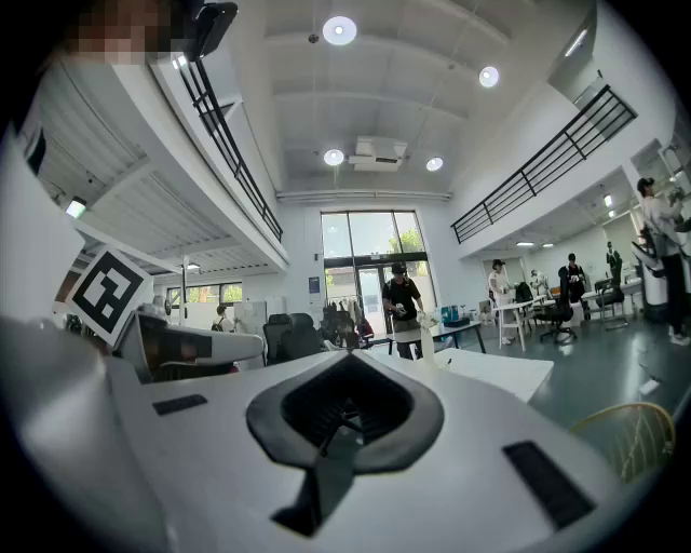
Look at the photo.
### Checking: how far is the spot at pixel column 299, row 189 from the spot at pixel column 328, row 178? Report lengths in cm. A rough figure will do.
Approx. 108cm

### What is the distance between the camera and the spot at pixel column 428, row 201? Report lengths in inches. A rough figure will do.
Approx. 221in

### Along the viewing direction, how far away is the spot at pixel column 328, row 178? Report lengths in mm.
Approx. 5170mm

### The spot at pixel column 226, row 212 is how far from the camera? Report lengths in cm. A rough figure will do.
Approx. 172cm

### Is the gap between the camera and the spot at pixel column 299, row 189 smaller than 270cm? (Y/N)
N

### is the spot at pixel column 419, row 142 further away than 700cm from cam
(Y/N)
N

